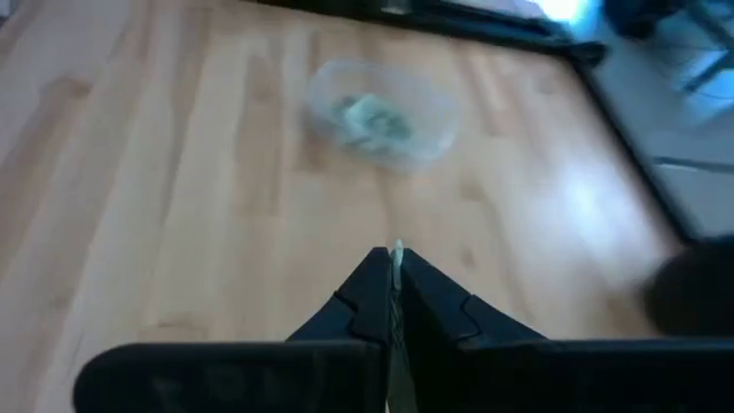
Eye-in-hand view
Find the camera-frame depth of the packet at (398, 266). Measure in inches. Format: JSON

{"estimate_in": 3.8}

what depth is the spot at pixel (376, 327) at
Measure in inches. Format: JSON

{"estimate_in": 2.5}

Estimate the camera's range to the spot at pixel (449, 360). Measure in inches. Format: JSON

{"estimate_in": 2.6}

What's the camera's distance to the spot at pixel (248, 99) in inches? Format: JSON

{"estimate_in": 15.1}

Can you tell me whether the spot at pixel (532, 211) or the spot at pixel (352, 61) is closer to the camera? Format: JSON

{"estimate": "spot at pixel (532, 211)"}

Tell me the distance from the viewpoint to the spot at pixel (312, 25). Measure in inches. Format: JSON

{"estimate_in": 19.2}

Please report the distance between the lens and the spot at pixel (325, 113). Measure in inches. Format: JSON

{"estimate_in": 15.6}

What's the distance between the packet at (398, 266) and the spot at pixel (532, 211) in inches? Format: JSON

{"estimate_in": 13.5}

